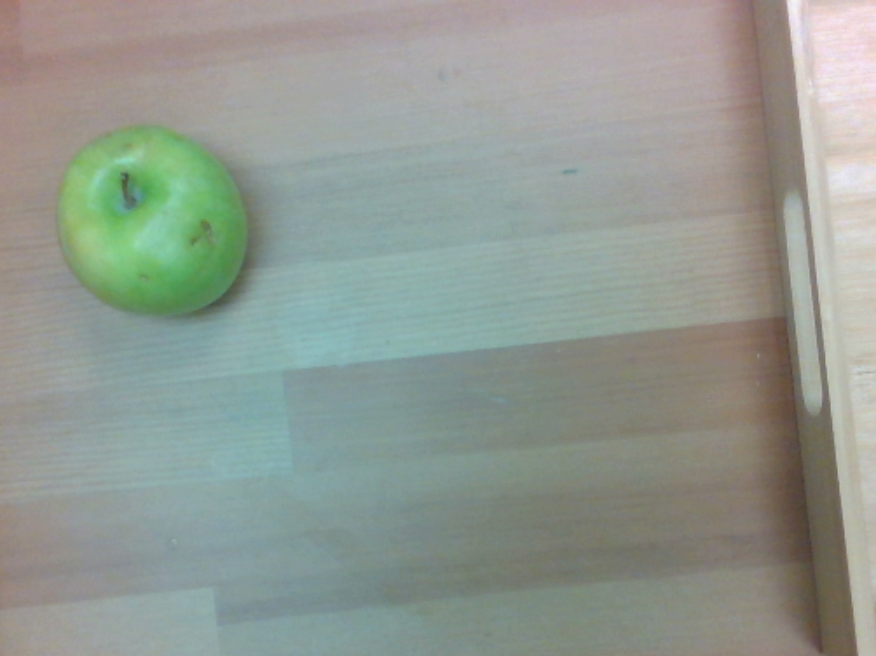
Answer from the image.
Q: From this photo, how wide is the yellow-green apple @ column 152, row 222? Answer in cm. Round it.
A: ~7 cm
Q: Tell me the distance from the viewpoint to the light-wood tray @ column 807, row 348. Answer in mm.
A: ~416 mm
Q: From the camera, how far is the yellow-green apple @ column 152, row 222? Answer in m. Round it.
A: ~0.39 m
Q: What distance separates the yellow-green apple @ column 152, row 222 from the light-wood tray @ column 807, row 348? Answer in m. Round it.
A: ~0.26 m
